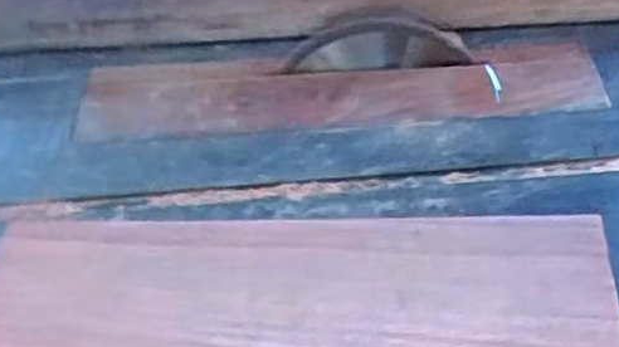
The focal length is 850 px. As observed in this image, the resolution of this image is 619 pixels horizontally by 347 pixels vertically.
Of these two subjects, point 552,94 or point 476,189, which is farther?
point 552,94

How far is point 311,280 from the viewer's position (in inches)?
25.81

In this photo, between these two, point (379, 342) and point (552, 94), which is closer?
point (379, 342)

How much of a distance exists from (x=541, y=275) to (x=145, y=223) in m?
0.322

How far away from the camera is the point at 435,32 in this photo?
865 mm

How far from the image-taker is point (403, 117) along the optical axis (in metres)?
0.820

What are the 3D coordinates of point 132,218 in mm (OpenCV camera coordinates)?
(-140, 38, 731)

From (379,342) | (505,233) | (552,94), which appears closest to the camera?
(379,342)

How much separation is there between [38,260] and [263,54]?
331 millimetres

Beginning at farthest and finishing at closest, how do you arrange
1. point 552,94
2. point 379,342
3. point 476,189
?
point 552,94 → point 476,189 → point 379,342

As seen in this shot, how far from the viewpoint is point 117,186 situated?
2.532 feet

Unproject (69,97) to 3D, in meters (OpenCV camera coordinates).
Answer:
(-0.224, -0.071, 0.886)

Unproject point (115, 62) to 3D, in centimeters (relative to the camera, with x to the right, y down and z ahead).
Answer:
(-18.9, -11.0, 91.9)

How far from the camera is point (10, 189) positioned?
78.0 cm

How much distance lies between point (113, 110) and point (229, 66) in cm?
12.2

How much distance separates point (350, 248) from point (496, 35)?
35.4 centimetres

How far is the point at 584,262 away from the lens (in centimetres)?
64.3

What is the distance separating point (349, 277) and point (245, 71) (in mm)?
314

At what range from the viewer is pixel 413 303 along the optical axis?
62.9 centimetres

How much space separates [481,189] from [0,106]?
47.6 centimetres

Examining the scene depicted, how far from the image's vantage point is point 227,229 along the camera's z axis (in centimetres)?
70.7

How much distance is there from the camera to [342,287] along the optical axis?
0.648 m
